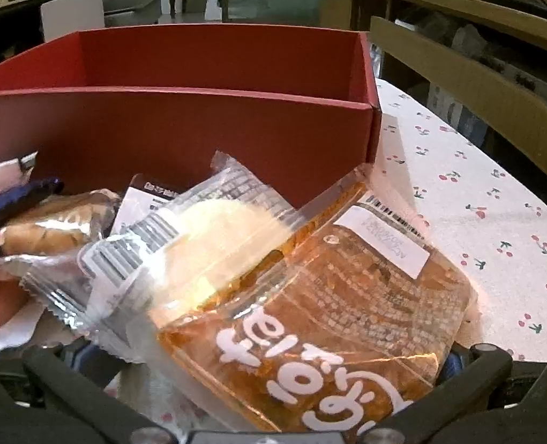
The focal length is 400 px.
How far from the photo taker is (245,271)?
11.4 centimetres

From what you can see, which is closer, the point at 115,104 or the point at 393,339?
the point at 393,339

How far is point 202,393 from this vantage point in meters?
0.093

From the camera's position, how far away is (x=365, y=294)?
0.114m

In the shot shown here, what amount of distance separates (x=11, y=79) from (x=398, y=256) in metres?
0.303

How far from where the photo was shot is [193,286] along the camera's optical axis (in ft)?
0.356

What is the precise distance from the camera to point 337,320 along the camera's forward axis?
105mm

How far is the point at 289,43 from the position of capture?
0.319 m

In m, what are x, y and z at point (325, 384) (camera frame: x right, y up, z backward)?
(0.013, -0.040, -0.091)

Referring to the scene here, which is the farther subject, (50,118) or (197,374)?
(50,118)

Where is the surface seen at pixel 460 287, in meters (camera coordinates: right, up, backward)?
(0.060, -0.021, -0.118)

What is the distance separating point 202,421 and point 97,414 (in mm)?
69

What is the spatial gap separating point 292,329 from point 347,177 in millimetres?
73

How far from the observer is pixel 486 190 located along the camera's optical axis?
243 mm

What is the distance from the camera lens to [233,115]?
0.523 feet

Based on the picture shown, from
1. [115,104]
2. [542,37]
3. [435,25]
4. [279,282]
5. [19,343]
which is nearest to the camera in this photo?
[279,282]

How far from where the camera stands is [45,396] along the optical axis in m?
0.066

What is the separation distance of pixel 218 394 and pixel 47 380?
4.2cm

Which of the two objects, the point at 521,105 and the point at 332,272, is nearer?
the point at 332,272

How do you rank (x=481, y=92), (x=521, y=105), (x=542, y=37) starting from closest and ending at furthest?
(x=542, y=37), (x=521, y=105), (x=481, y=92)

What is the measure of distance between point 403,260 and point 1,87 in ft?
0.983

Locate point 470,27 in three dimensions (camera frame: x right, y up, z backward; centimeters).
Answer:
(25.8, 25.5, -43.1)

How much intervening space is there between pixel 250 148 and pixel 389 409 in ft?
0.385
